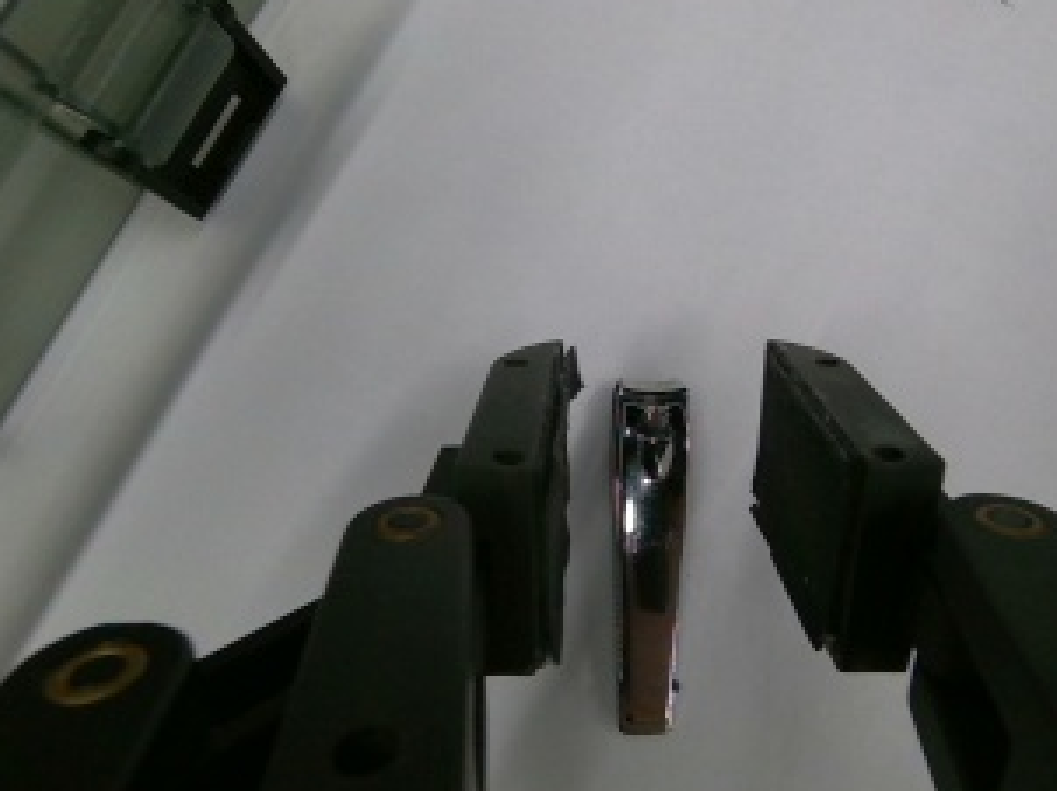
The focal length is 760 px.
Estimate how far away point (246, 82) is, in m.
0.12
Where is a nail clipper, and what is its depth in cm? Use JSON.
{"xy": [645, 554], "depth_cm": 11.9}
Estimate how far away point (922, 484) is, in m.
0.08
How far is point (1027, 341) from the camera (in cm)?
13.8
